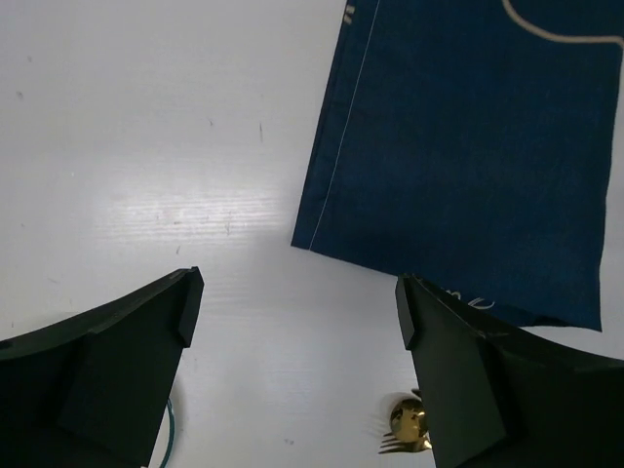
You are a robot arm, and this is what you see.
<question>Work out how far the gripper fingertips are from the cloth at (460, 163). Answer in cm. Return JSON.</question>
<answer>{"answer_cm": 26.7}</answer>
